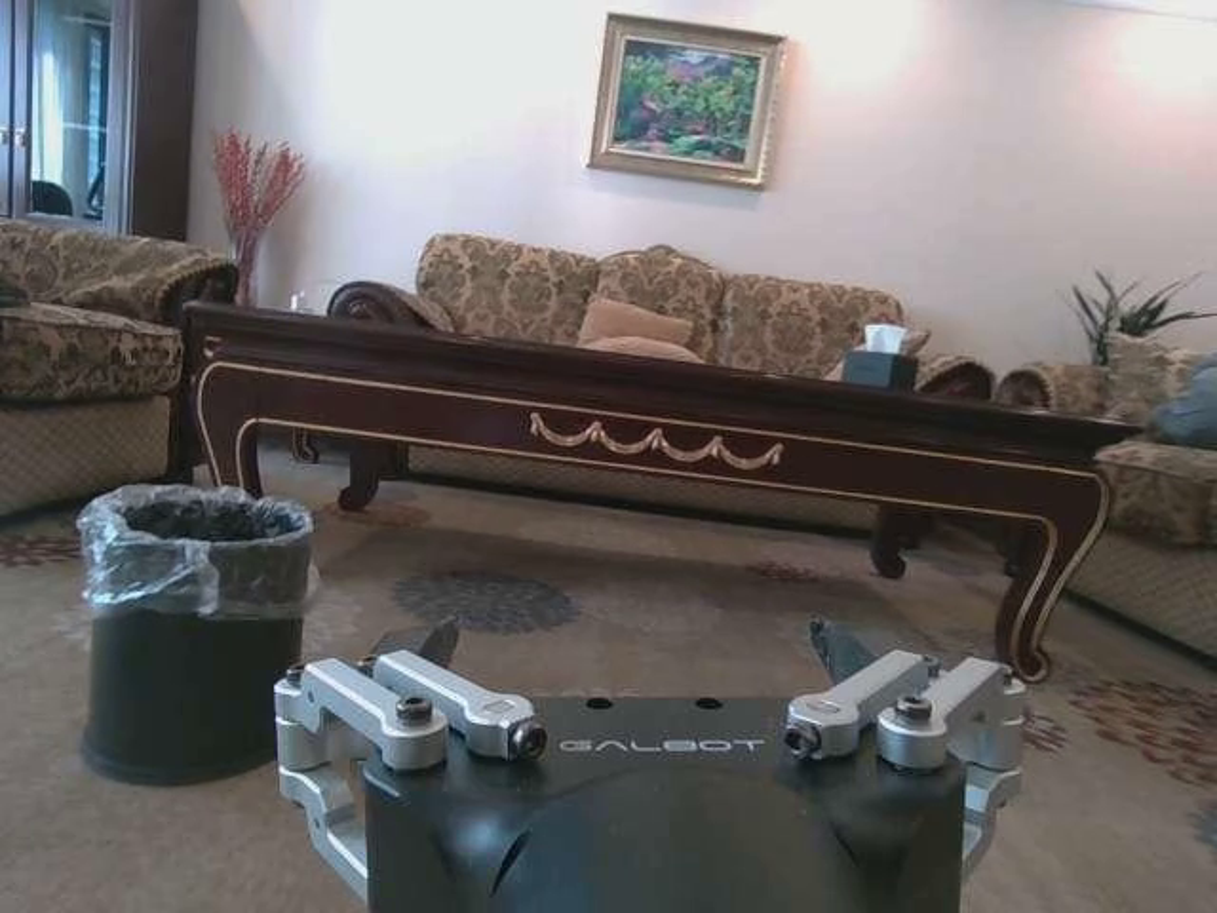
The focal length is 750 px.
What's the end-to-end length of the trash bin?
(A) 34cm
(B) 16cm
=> (A)
